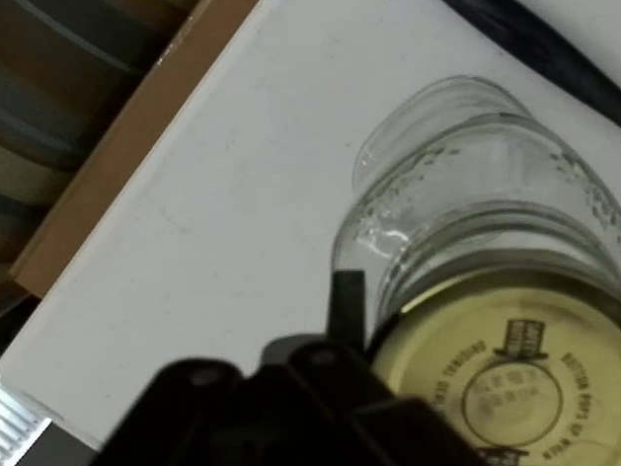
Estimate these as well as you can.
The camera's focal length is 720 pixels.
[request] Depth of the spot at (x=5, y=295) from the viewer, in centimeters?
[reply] 48.4 cm
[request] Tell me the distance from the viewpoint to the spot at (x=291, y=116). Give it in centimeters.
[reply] 33.0 cm
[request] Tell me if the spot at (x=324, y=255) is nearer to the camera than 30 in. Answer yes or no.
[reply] yes
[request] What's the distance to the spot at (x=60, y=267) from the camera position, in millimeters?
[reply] 400 mm
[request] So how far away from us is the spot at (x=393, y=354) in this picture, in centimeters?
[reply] 14.7 cm
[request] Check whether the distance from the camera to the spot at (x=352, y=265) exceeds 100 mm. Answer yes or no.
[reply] yes
